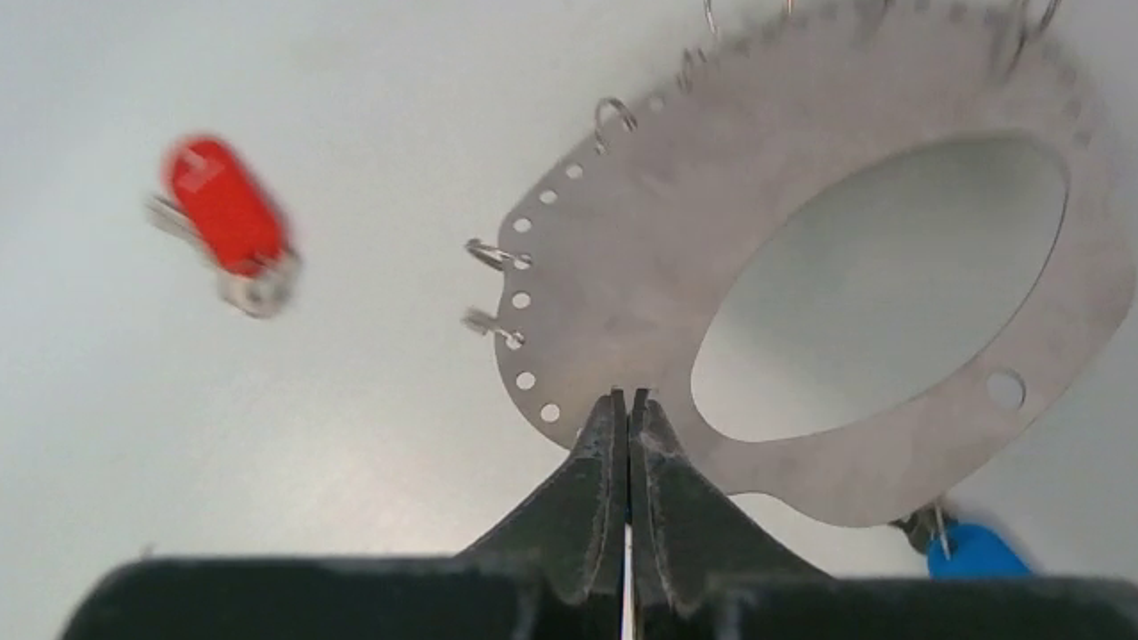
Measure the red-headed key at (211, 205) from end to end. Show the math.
Physical size ≈ 5.7 cm
Opposite edges: (167, 159), (290, 288)
Size in the image = √((290 − 167)² + (288 − 159)²) = 178 px
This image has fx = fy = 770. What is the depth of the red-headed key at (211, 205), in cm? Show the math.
Depth = focal length × physical size / size in the image = 770 × 5.7 / 178 = 24.7 cm
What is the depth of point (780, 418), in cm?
22.2
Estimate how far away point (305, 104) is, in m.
0.236
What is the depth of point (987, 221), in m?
0.217
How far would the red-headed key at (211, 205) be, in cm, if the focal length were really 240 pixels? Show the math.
Depth = focal length × physical size / size in the image = 240 × 5.7 / 178 = 7.7 cm
